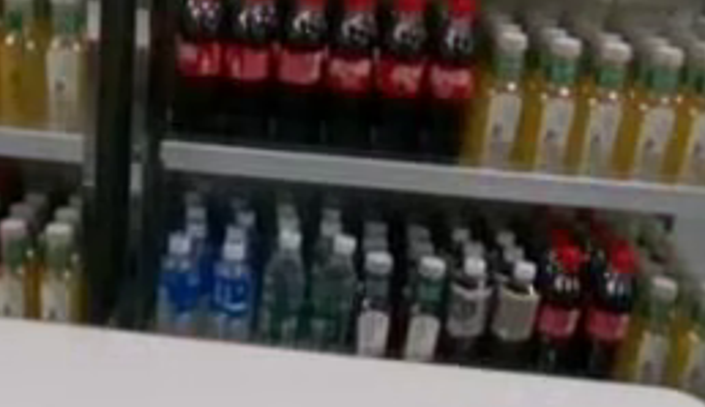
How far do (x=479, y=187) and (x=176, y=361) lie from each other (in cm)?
81.7

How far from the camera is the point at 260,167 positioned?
1.290 metres

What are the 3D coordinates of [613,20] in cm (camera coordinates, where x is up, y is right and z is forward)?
(29.6, 42.0, 156.0)

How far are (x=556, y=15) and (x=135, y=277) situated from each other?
0.799m

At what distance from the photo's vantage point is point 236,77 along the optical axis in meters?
1.284

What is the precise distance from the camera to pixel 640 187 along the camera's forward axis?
4.392 ft

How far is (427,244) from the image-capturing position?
145.1 cm

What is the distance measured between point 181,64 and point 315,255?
0.352 metres

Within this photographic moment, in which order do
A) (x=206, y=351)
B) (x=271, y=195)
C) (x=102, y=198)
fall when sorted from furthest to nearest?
(x=271, y=195) > (x=102, y=198) > (x=206, y=351)

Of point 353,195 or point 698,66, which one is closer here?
point 698,66

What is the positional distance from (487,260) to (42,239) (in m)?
0.688

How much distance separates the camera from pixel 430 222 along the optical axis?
5.092ft

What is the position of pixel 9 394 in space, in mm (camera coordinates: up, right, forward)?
(-111, -201, 505)

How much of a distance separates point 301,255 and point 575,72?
48.0 cm

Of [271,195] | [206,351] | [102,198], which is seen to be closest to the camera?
[206,351]

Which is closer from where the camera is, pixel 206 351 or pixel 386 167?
pixel 206 351

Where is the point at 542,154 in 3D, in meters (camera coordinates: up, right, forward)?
(0.068, 0.266, 1.343)

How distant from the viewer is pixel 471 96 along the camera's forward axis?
133.2cm

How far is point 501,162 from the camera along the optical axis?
135.0 cm

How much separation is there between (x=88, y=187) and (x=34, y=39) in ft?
0.769

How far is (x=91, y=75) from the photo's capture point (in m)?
1.176

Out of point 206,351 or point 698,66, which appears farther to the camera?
point 698,66

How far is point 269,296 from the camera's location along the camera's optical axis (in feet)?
4.463
